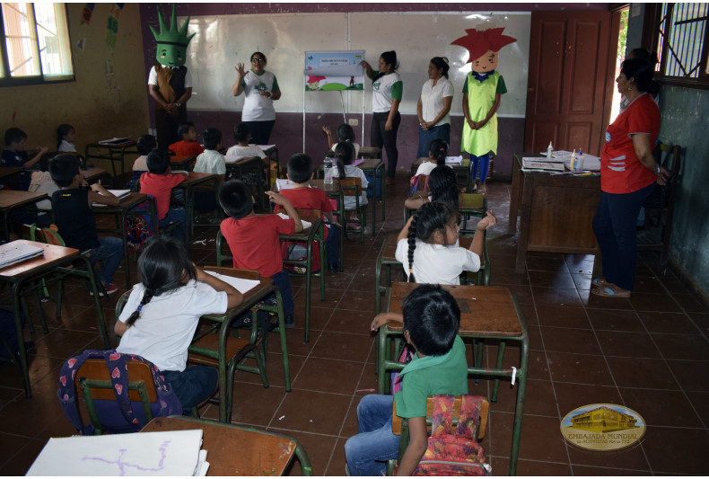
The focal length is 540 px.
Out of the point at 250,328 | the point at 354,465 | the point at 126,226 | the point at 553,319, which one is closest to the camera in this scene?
the point at 354,465

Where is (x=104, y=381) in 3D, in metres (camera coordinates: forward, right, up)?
(1.62, -0.74, -0.42)

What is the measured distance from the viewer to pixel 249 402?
268 centimetres

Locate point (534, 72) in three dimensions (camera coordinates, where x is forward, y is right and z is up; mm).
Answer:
(7172, 2374, 2202)

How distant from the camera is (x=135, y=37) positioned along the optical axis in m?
8.17

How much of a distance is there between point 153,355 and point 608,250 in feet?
10.5

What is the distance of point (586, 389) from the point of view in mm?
2766

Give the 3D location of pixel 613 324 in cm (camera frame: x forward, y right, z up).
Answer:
(346, 165, -54)

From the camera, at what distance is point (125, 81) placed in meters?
8.00

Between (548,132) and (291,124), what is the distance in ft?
12.4

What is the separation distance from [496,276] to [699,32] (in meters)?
2.37

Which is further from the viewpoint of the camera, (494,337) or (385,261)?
(385,261)

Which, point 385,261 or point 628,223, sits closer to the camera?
point 385,261

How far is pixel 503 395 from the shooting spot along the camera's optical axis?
8.99 feet

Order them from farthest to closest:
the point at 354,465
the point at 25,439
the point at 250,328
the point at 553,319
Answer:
the point at 553,319, the point at 250,328, the point at 25,439, the point at 354,465

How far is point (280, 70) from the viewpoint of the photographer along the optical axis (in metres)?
8.24

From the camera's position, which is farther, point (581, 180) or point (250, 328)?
point (581, 180)

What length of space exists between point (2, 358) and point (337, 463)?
190 cm

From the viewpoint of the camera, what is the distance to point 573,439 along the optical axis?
7.86 feet

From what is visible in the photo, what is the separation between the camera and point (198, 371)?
2.14m

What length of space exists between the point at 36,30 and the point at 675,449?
7.37 meters

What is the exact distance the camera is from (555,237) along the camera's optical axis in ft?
14.1

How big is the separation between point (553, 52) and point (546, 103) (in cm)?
65
